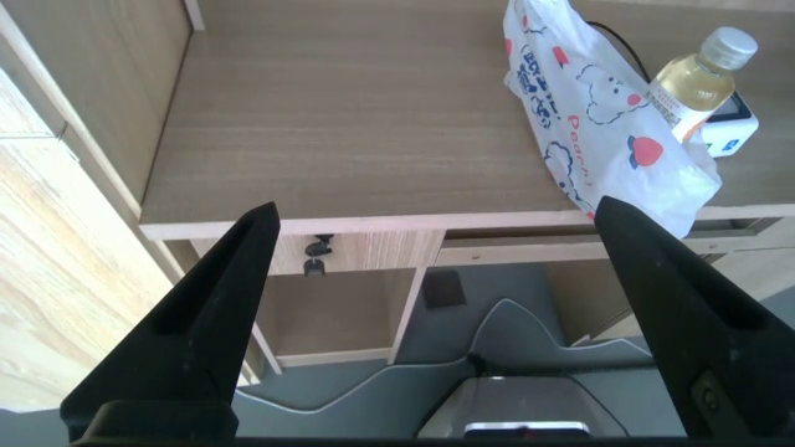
In the image, is the white cap at (729,47) up or down from the bag at (614,154)?
a) down
b) up

b) up

Is the white cap at (729,47) too wide to fit between gripper fingers that open to 3.7 inches?
a) No
b) Yes

a) No

Given the location of the bottle at (691,87), what camera-frame translation (left/right, up/down, forward/back) would bring the bag at (614,154) to it?
a) right: 3.3 inches, up: 2.7 inches and forward: 0.6 inches
b) right: 3.3 inches, down: 2.7 inches and forward: 0.6 inches
c) left: 3.3 inches, down: 2.7 inches and forward: 0.6 inches
d) left: 3.3 inches, up: 2.7 inches and forward: 0.6 inches

a) right: 3.3 inches, up: 2.7 inches and forward: 0.6 inches

